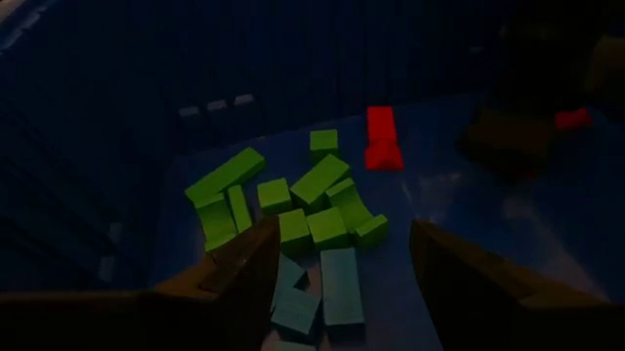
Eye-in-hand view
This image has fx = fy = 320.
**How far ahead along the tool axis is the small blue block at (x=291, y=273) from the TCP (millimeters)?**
Something like 121 millimeters.

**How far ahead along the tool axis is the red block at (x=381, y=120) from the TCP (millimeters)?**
Something like 280 millimeters.

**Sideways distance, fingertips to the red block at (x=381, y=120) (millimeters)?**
Maybe 74 millimeters right.

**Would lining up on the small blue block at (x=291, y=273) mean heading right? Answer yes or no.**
No.

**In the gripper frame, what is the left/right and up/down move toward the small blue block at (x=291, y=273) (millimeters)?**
Shift 26 millimeters left and 112 millimeters down.

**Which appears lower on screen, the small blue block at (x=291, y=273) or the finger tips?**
The small blue block at (x=291, y=273) is lower in the photo.

